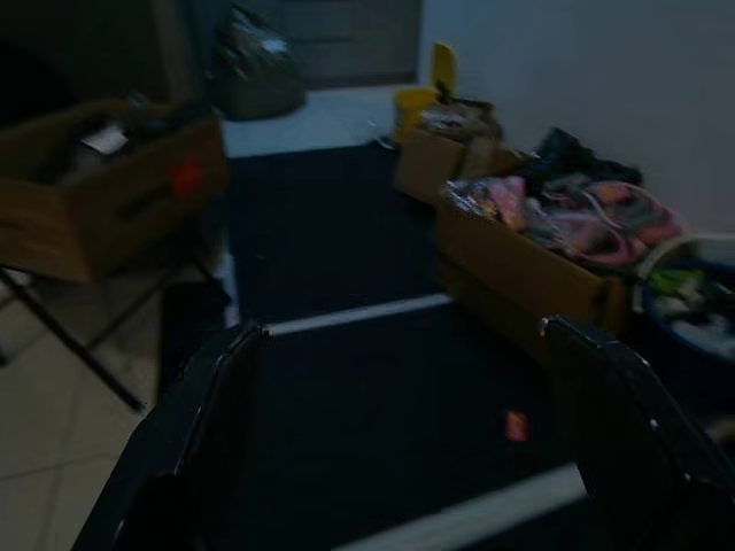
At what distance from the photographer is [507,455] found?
0.948 metres

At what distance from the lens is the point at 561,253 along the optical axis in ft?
3.350

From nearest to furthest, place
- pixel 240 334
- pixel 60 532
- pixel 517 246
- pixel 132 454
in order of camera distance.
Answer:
1. pixel 132 454
2. pixel 240 334
3. pixel 60 532
4. pixel 517 246

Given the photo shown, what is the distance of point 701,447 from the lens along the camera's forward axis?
6.7cm

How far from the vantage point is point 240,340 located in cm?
9.3

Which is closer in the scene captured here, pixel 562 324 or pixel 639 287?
pixel 562 324

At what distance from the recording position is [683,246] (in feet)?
3.270

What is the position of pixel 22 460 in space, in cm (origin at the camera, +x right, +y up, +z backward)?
(-70.2, -37.3, -94.1)

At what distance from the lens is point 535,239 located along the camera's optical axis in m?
1.062

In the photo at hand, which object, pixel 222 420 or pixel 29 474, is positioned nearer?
pixel 222 420

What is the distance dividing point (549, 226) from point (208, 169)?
2.518 feet

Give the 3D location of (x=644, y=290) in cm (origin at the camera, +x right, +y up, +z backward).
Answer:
(54.9, -3.3, -95.1)

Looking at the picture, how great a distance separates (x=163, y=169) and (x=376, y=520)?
76.6 centimetres

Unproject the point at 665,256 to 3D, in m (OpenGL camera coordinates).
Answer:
(0.611, 0.038, -0.983)

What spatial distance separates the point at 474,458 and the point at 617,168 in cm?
82.8

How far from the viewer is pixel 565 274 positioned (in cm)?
99.9

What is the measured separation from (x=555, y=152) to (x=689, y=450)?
131.5cm

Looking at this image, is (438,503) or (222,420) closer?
(222,420)

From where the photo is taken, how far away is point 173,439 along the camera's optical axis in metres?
0.069

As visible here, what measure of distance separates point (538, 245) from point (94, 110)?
1.005 meters

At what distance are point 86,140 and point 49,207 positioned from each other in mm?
204

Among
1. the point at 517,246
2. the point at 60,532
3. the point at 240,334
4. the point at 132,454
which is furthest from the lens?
the point at 517,246

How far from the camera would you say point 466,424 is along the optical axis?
3.300 ft
